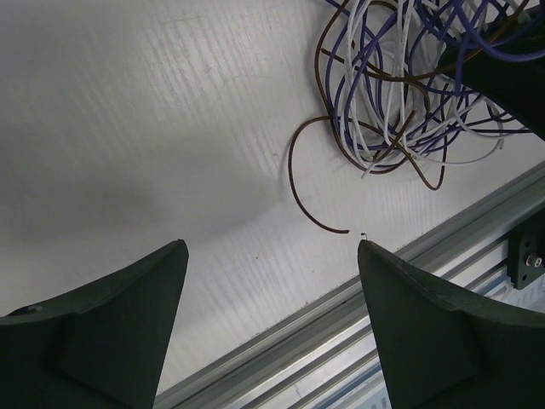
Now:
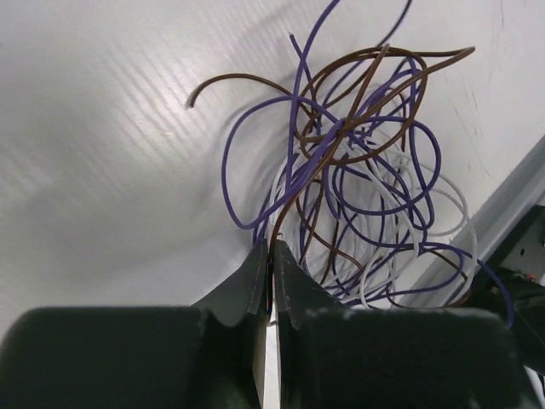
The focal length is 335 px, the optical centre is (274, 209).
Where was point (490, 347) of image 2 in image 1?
on the gripper
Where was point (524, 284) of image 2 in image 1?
out of view
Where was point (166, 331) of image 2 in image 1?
on the gripper
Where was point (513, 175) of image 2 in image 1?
out of view
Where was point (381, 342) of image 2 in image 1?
on the gripper
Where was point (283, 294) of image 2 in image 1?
on the gripper
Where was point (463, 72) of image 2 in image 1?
out of view
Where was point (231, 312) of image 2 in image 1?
on the gripper
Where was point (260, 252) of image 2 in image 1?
on the gripper
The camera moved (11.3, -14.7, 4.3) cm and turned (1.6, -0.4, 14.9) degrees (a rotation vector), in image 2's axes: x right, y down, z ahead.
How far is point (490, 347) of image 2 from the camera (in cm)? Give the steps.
Same point in image 1: it moves with the camera, so can't triangulate
Estimated depth ≈ 3.0 cm
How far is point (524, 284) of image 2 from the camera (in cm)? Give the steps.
Same point in image 1: out of view, so can't triangulate
Estimated depth ≈ 27.0 cm
